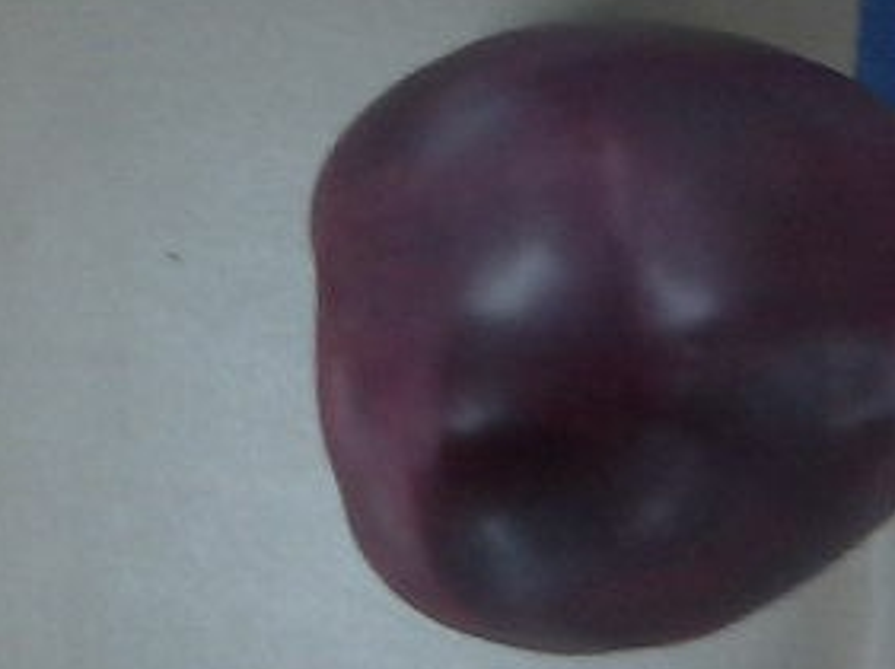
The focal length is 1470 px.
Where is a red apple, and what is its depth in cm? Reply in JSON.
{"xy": [651, 326], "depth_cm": 16.7}
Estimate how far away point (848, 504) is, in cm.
17.8
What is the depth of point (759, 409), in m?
0.168
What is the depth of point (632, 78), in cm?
17.8
